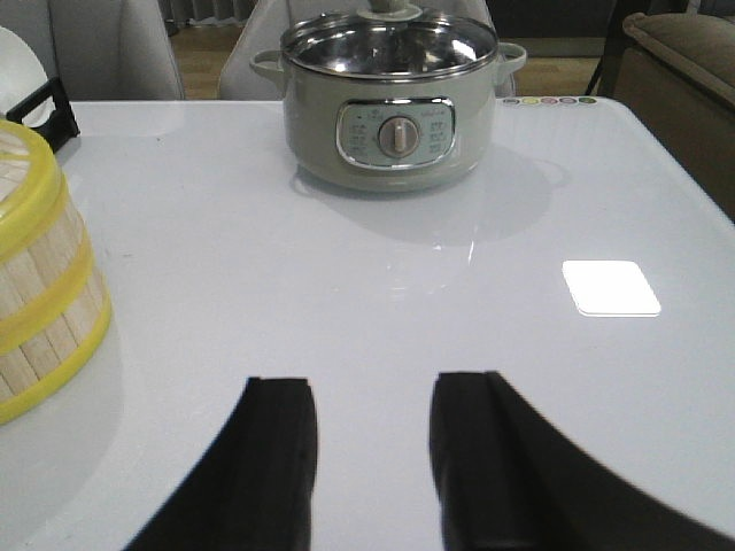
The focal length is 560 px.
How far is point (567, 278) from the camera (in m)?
0.515
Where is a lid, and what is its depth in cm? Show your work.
Pixel: (315, 45)
Opposite edges: (283, 50), (497, 40)
Size in pixels = √((497 − 283)² + (50 − 40)²) = 214 px
Real size ≈ 23.3 cm
Distance = focal length × real size ÷ size in pixels = 560 × 23.3 ÷ 214 = 61.0 cm
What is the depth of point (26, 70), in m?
0.709
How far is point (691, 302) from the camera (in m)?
0.490
